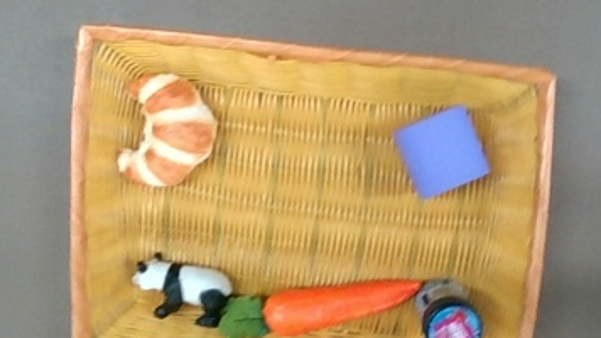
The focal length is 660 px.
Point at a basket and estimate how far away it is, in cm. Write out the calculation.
Location: (301, 200)
Opposite edges: (71, 191), (543, 238)
Span in the image = √((543 - 71)² + (238 - 191)²) = 474 px
Real span ≈ 40.0 cm
Depth = focal length × real span / span in the image = 660 × 40.0 / 474 = 55.7 cm
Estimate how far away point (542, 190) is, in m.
0.535
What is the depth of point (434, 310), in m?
0.535
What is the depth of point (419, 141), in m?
0.538
